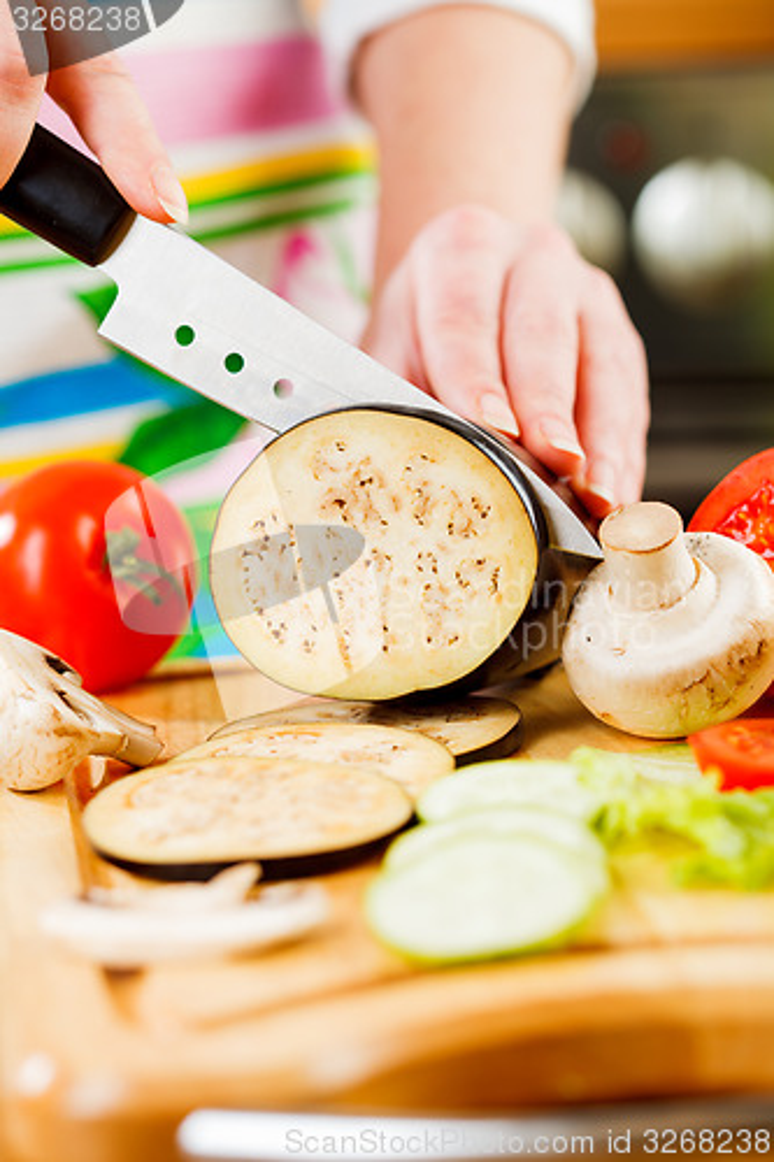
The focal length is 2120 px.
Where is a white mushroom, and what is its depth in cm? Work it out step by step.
Position in the image: (184, 926)
Opposite edges: (47, 935), (328, 912)
Apparent size = √((328 - 47)² + (935 - 912)²) = 282 px
Actual size ≈ 5.7 cm
Distance = focal length × actual size / apparent size = 2120 × 5.7 / 282 = 42.9 cm
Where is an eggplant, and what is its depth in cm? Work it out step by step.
Position in the image: (389, 561)
Opposite edges: (217, 538), (570, 584)
Apparent size = √((570 - 217)² + (584 - 538)²) = 356 px
Actual size ≈ 9.3 cm
Distance = focal length × actual size / apparent size = 2120 × 9.3 / 356 = 55.4 cm
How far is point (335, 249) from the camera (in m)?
0.766
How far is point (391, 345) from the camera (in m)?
0.676
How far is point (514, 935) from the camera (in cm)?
42.0
